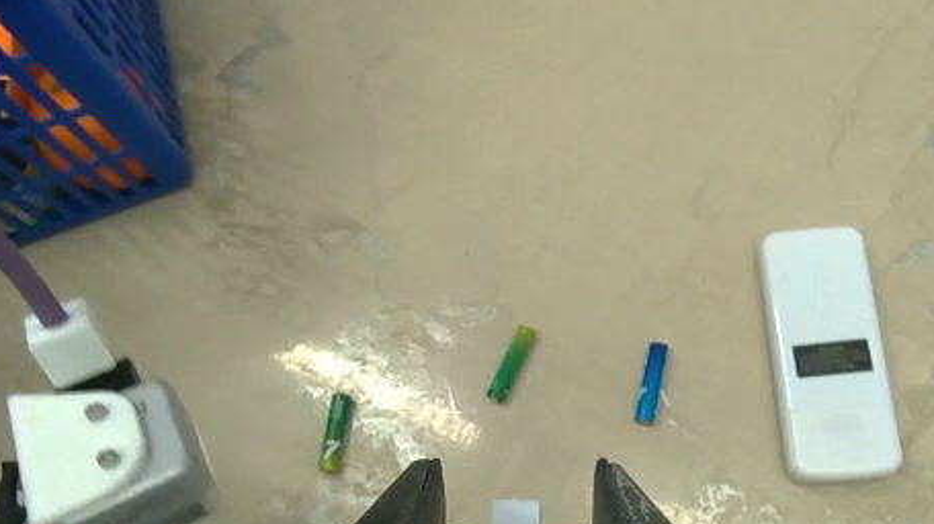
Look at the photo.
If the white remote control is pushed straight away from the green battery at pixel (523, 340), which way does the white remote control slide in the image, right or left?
Right.
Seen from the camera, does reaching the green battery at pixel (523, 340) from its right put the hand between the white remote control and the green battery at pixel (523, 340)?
Yes.
